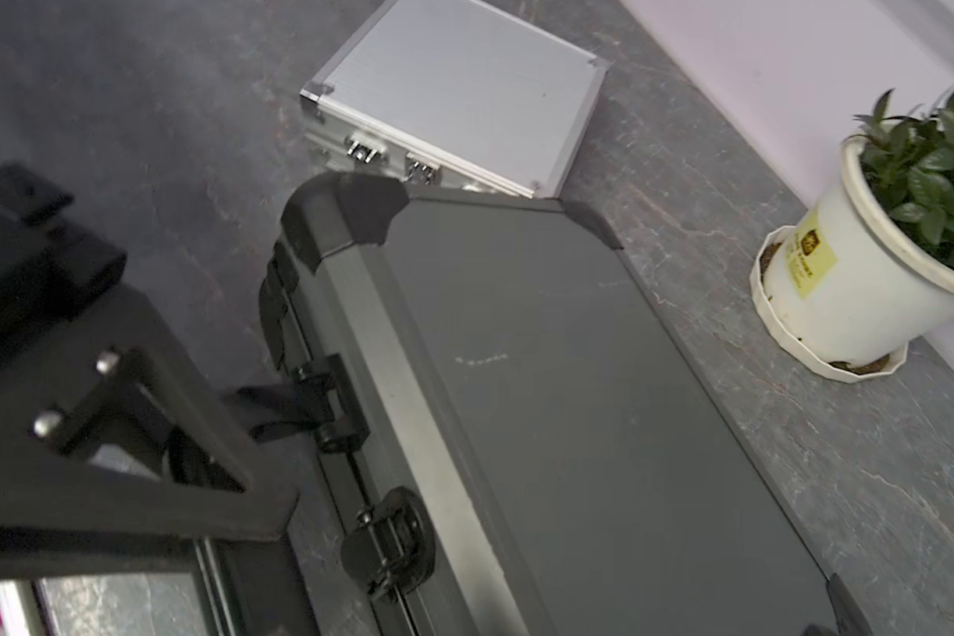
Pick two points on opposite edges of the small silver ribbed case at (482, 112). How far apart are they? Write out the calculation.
Real size ≈ 20.8 cm
Endpoints: (335, 53), (576, 150)
Size in the image = sqrt((576 - 335)^2 + (150 - 53)^2) = 260 px
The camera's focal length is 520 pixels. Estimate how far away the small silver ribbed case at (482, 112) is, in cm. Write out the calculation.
Depth = focal length * real size / size in the image = 520 * 20.8 / 260 = 41.6 cm
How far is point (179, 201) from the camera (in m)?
0.40
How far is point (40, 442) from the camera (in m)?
0.12
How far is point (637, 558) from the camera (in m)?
0.22
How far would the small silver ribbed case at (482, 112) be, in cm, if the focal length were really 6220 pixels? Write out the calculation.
Depth = focal length * real size / size in the image = 6220 * 20.8 / 260 = 497.6 cm
